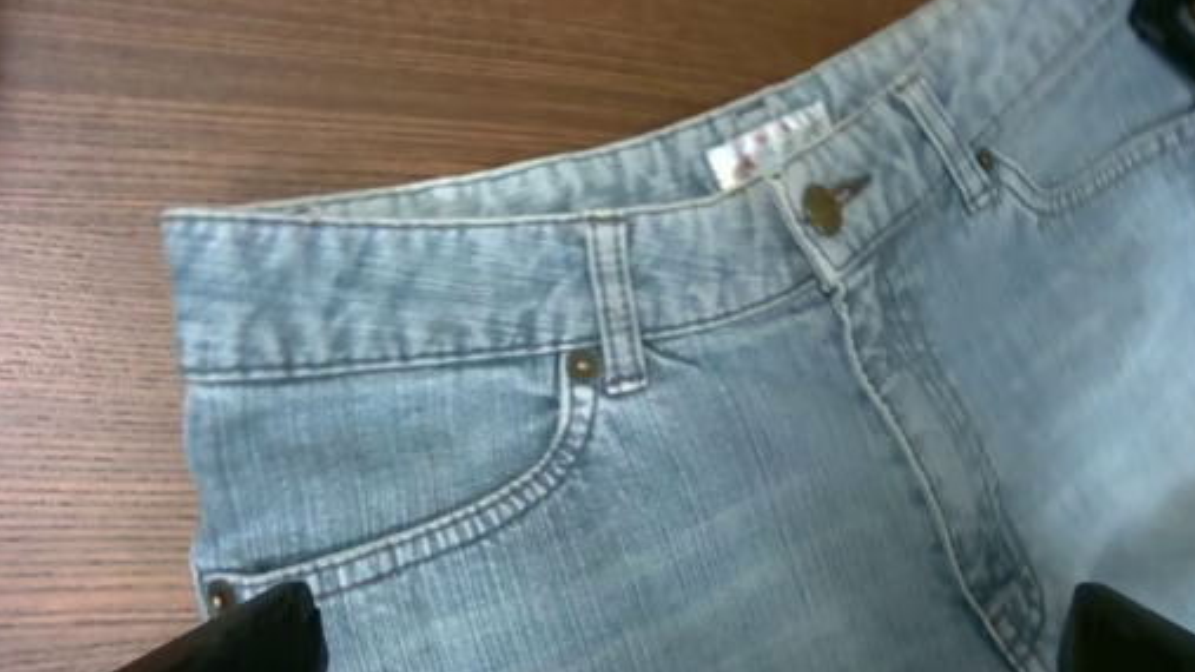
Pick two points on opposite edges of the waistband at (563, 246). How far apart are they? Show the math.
True span ≈ 28.7 cm
Edge pixels: (182, 371), (1014, 100)
Apparent span = √((1014 - 182)² + (371 - 100)²) = 875 px
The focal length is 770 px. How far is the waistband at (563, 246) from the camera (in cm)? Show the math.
Depth = focal length × true span / apparent span = 770 × 28.7 / 875 = 25.3 cm
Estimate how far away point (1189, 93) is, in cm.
31.2
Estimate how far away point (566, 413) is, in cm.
22.8
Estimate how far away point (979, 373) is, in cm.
27.7
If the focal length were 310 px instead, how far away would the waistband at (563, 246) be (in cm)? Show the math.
Depth = focal length × true span / apparent span = 310 × 28.7 / 875 = 10.2 cm
